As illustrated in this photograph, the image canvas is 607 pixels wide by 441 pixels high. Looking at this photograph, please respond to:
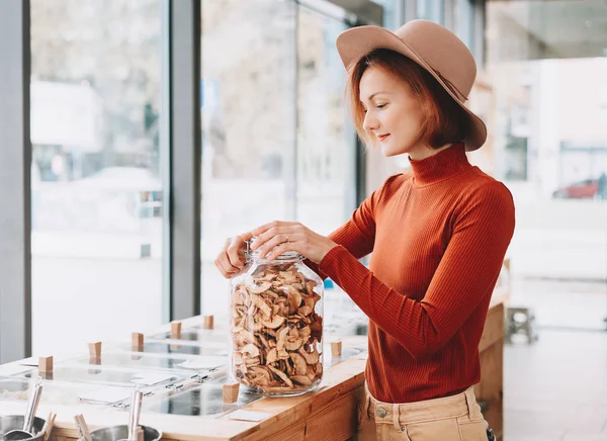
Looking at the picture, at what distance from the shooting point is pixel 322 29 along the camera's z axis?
5.62 m

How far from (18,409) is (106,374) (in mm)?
348

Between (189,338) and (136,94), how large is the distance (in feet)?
5.08

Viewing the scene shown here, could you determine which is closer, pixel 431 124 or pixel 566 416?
pixel 431 124

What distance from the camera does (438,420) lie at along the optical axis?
5.86 ft

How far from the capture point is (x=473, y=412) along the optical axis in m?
1.83

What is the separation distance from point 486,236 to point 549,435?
3381 millimetres

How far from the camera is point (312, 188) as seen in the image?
18.7 ft

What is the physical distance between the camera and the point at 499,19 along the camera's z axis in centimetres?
854

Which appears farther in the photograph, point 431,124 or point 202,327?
point 202,327

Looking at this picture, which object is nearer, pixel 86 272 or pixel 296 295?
pixel 296 295

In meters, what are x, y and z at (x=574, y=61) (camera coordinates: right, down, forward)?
(2.46, -1.45, 8.02)

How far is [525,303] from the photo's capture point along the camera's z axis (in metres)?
8.14

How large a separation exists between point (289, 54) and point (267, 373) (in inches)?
147

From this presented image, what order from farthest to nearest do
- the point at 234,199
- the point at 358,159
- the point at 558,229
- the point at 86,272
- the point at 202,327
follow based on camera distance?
the point at 558,229 > the point at 358,159 > the point at 234,199 > the point at 86,272 > the point at 202,327

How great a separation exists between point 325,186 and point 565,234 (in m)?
3.15

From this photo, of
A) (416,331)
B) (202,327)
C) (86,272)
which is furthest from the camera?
(86,272)

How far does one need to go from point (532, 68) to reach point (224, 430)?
7308mm

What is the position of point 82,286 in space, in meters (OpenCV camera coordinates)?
(-0.86, 0.26, 3.44)

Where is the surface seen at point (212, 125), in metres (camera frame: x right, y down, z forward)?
(-0.46, -0.48, 4.52)

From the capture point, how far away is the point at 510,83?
8.39 metres

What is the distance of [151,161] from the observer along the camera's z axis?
12.7ft

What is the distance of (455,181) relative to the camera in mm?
1805
